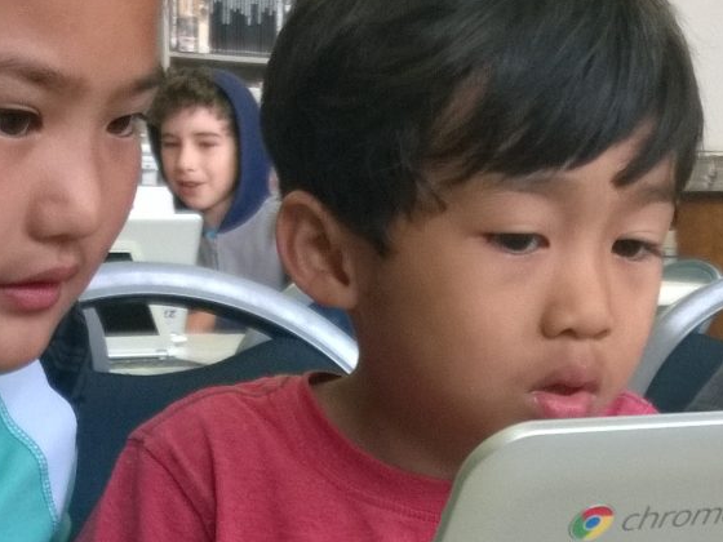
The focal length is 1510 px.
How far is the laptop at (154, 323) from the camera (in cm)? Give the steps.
Opposite edges: (157, 184), (143, 373)
Actual size ≈ 24.7 cm
Size in the image = sqrt((157 - 143)^2 + (373 - 184)^2) = 190 px
Distance = focal length * actual size / size in the image = 1510 * 24.7 / 190 = 196.3 cm
